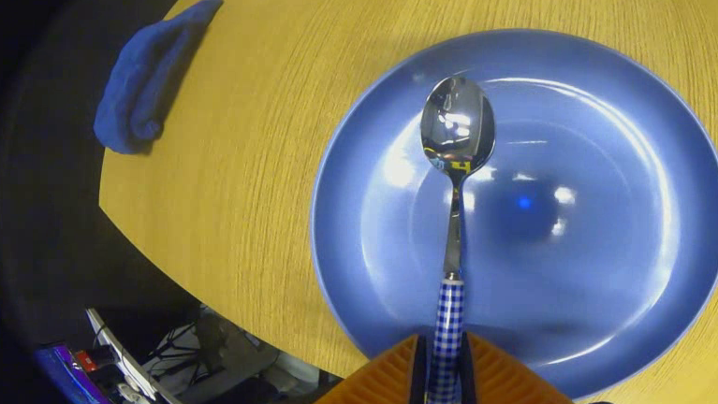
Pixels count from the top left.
Does this frame include the blue plate? Write 1 for yes and 0 for no.
1
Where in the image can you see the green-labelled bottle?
I can't spot any green-labelled bottle.
